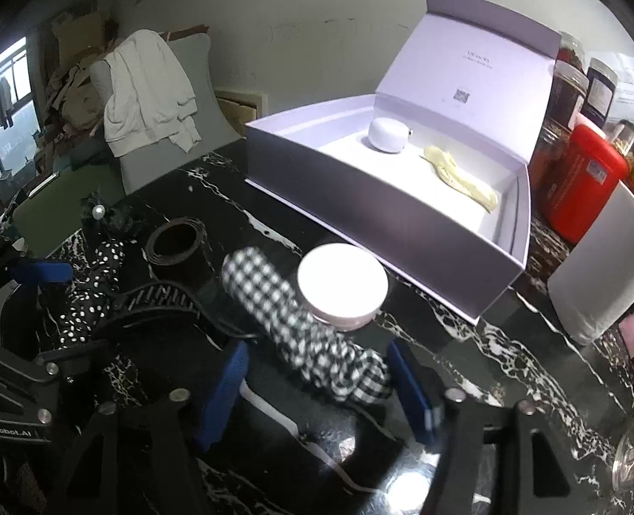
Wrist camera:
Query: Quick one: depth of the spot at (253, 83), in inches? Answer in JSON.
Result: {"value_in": 30.1}
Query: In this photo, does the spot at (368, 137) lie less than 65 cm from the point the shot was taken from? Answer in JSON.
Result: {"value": true}
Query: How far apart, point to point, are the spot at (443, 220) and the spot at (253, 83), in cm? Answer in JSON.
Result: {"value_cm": 91.8}
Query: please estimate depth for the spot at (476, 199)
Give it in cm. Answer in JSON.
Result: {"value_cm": 24.2}
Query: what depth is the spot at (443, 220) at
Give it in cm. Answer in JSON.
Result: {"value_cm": 13.0}
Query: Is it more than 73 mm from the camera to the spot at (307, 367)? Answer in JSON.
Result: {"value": true}
